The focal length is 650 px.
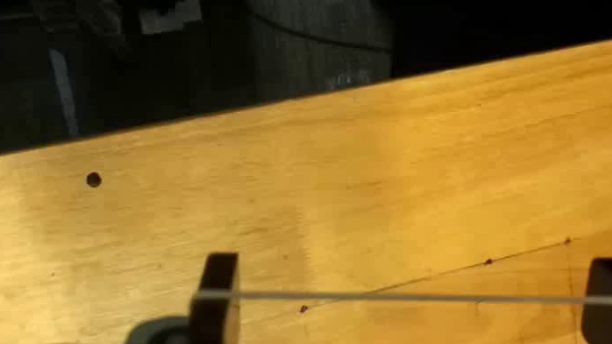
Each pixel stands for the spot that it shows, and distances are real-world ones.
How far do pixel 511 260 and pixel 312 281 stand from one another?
0.156m

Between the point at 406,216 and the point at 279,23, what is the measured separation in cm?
88.3

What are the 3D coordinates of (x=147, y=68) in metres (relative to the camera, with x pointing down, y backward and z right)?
(-0.193, -1.224, -0.298)

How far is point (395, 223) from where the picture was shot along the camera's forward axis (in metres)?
0.465

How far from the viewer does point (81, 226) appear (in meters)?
0.404

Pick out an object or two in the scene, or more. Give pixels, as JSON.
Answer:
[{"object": "pale rubber band", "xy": [409, 297]}]

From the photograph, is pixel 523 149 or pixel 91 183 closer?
pixel 91 183

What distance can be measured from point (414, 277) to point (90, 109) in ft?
2.937

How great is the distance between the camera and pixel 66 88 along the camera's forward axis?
1.187m

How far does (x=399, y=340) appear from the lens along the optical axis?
478mm

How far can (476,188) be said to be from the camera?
47.8cm

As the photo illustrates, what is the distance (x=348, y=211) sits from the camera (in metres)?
0.453

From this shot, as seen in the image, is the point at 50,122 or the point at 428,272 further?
the point at 50,122

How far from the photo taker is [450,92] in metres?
0.463

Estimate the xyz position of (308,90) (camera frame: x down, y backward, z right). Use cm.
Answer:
(-16.3, -131.0, 0.4)

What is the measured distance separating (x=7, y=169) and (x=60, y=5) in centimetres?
10.7

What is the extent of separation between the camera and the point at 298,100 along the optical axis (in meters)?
0.434

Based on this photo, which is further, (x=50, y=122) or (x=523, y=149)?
(x=50, y=122)
